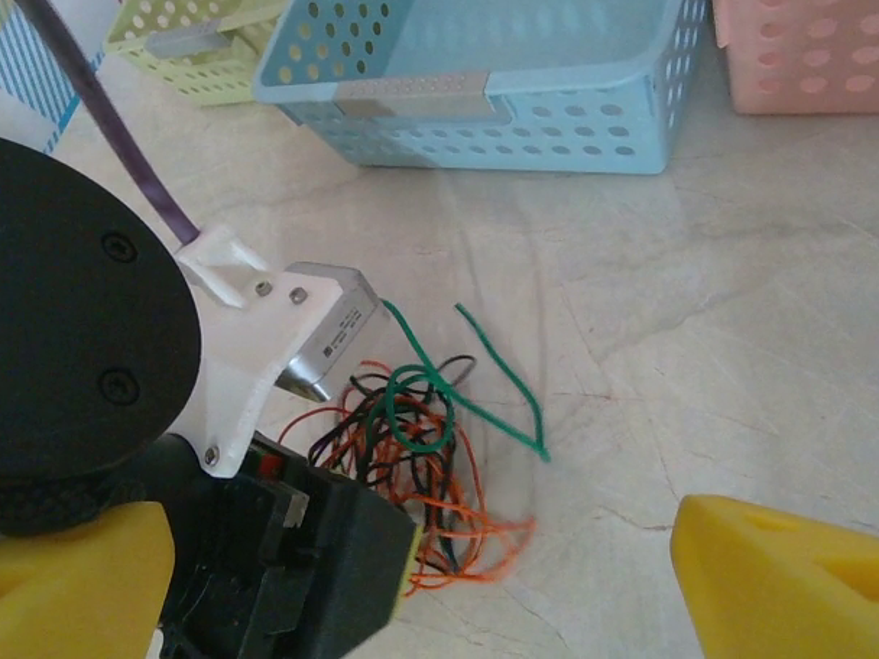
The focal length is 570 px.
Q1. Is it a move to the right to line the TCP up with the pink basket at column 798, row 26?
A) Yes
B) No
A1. A

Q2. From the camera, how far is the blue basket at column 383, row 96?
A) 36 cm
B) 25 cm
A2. B

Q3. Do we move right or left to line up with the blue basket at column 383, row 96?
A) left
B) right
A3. A

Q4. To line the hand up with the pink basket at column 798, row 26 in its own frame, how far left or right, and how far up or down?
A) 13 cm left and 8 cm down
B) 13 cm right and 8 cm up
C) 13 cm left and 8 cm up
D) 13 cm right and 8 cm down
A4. B

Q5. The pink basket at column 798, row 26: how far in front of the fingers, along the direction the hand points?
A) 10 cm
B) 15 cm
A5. B

